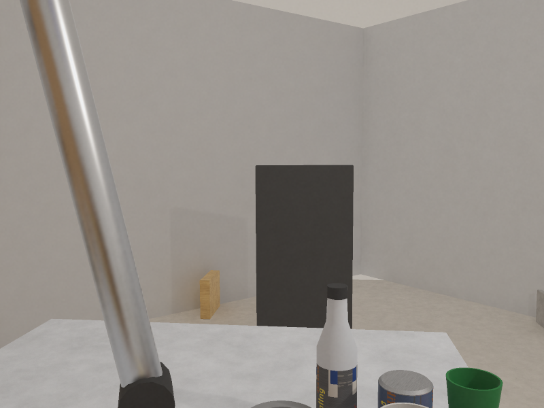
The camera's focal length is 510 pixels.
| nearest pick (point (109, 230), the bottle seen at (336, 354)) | point (109, 230) |
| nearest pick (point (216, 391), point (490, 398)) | point (490, 398) |
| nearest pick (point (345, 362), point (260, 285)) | point (345, 362) |
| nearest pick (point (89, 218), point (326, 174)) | point (89, 218) |
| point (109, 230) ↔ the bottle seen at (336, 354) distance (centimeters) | 36 |
